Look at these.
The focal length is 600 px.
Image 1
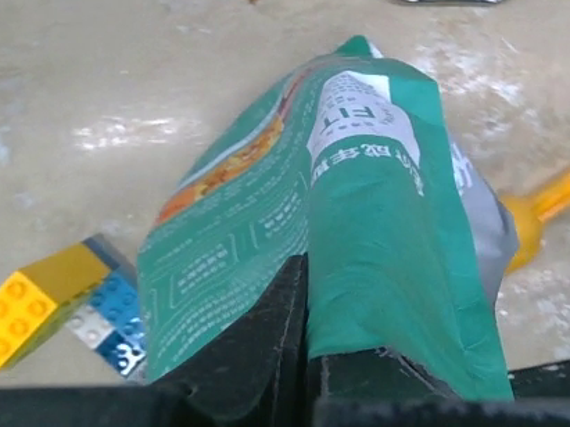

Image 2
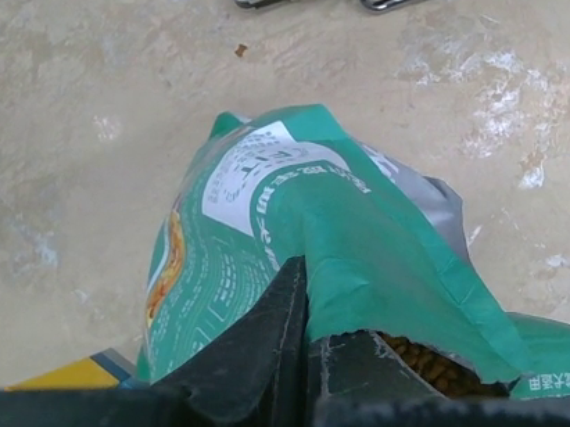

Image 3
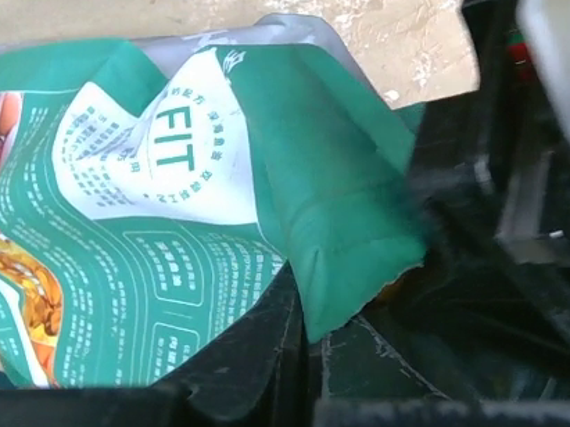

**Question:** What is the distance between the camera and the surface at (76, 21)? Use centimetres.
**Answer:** 40.7 centimeters or so.

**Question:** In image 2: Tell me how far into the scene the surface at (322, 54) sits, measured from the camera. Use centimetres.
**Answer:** Maybe 49.9 centimeters.

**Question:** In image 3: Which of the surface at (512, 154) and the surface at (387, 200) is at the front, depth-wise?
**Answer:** The surface at (512, 154) sits closer.

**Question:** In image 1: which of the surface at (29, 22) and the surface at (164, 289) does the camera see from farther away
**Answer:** I'd go with the surface at (29, 22).

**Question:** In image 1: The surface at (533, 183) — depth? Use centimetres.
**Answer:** Maybe 48.8 centimeters.

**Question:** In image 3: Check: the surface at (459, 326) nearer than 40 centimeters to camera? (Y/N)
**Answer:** Y.

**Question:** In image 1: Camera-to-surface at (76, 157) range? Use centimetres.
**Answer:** The surface at (76, 157) sits about 48.9 centimeters away.

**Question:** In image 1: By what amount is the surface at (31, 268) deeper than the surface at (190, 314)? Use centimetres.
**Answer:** 20.6 centimeters.

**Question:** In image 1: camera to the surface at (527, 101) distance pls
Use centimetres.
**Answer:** I'd estimate 47.9 centimeters.

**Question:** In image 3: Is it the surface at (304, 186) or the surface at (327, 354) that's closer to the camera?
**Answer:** the surface at (327, 354)

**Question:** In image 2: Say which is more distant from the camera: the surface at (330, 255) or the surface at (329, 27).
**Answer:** The surface at (329, 27) is farther.

